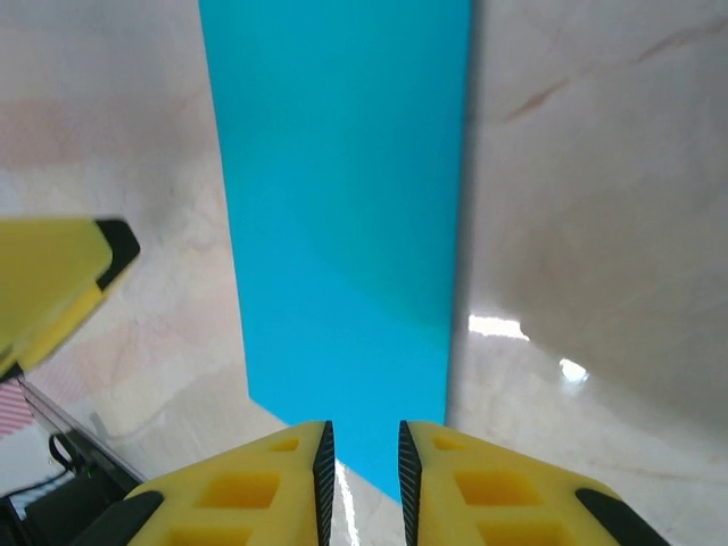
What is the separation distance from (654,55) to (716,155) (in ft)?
0.063

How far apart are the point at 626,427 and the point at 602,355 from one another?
1.7cm

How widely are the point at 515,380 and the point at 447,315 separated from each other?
0.075 feet

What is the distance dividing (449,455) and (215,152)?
0.428ft

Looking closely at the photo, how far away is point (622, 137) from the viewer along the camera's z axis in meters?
0.080

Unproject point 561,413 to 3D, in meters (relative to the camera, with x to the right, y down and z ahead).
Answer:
(0.048, 0.033, 0.105)

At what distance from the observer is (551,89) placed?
0.278ft

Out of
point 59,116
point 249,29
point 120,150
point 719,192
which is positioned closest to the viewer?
point 719,192

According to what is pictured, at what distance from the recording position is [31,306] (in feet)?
0.365

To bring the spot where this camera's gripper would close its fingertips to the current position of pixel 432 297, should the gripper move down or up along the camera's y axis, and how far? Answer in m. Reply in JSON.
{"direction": "up", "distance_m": 0.029}

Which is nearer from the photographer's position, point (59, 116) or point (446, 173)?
point (446, 173)

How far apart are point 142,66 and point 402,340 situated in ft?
0.471

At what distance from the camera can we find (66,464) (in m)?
0.479

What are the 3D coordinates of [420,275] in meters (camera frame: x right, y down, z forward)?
(0.016, 0.000, 0.118)

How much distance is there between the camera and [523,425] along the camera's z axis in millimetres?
113

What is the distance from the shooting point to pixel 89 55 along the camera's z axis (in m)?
0.194

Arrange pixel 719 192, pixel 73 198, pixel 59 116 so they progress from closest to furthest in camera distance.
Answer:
pixel 719 192, pixel 59 116, pixel 73 198

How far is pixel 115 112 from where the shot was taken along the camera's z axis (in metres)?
0.196

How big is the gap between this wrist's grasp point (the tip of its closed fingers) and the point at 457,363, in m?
0.039

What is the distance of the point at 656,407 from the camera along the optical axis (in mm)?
91

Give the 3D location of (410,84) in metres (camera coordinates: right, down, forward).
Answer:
(0.012, -0.044, 0.102)

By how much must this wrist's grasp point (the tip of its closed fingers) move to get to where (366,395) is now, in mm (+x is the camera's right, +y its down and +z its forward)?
(1, 5, 55)

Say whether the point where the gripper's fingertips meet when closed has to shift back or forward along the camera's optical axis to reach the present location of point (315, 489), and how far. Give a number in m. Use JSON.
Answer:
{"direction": "back", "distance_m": 0.019}

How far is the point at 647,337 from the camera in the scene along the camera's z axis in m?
0.088

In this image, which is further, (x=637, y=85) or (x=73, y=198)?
(x=73, y=198)

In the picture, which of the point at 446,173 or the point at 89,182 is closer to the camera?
the point at 446,173
